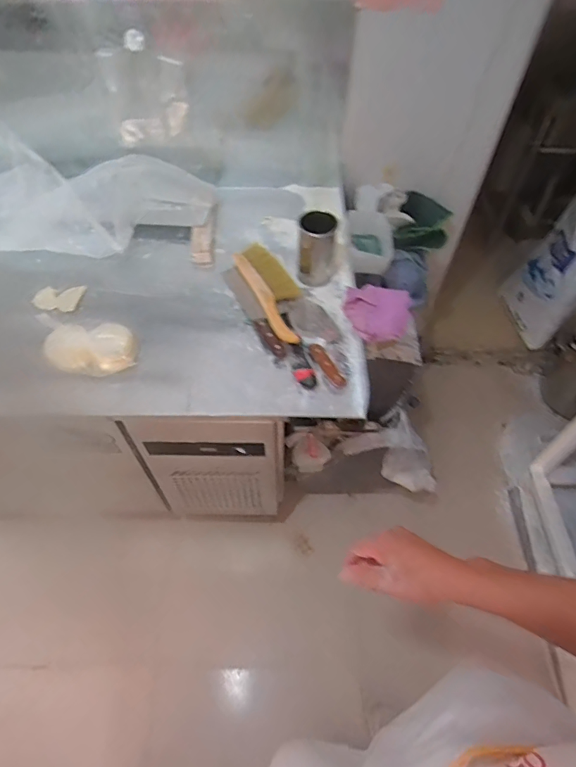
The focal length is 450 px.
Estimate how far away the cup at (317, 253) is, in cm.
107.2
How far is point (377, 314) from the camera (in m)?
0.903
